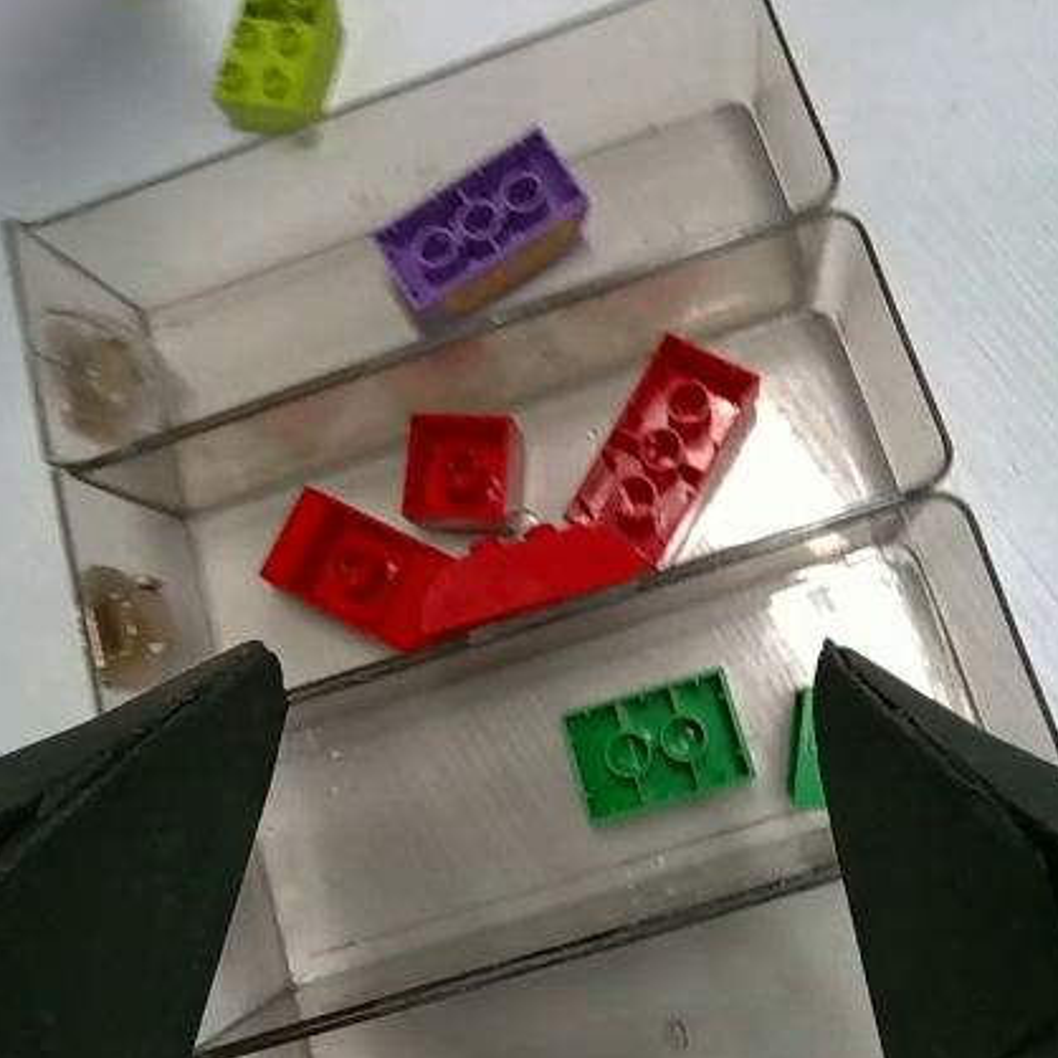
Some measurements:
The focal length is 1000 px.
### Sweeping the gripper from the image's right edge toward its left edge, which object does it meet first, the purple lego at (482, 234) or the green brick at (651, 747)?
The green brick

### If the purple lego at (482, 234) and the green brick at (651, 747) swapped places, on which side of the purple lego at (482, 234) would the green brick at (651, 747) then be in the image, right or left?
Left

